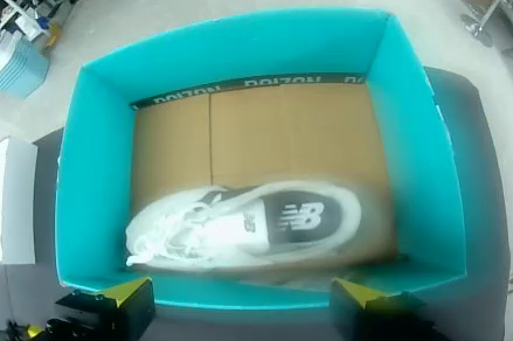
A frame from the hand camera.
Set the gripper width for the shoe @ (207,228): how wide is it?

0.082 m

